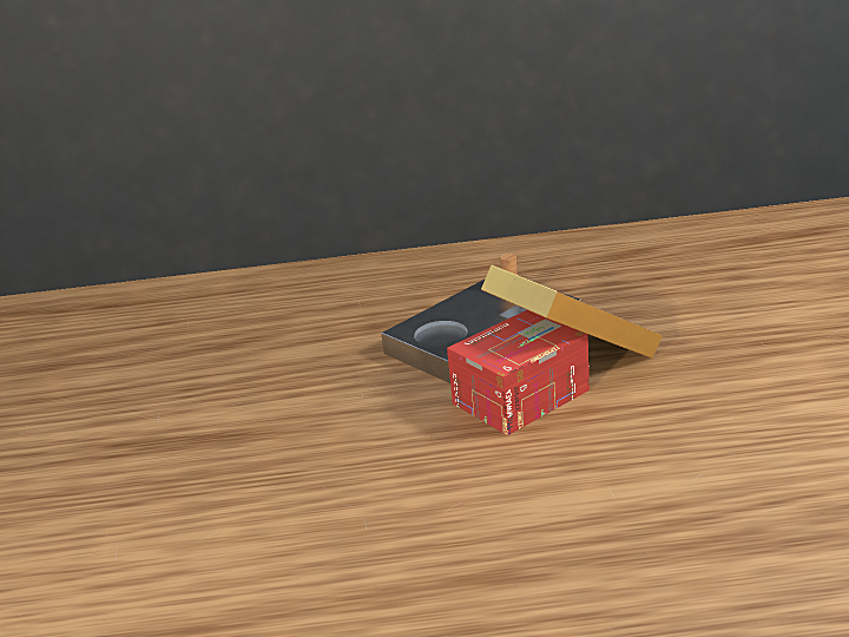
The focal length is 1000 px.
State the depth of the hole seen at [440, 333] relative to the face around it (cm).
0.4

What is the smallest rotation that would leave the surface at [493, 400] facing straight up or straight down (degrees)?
90

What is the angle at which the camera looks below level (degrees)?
27

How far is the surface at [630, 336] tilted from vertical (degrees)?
0

